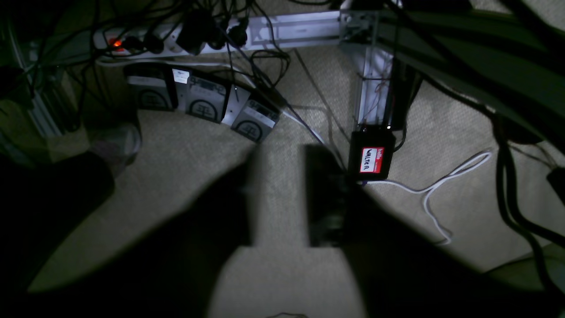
Is the red label small enough across to fit a 0.1m opening? yes
what is distance between the power strip at (173,35) and the red label at (372,159)
Roughly is fine. 0.51m
What's the depth of the red label in this frame? Roughly is fine. 0.60m
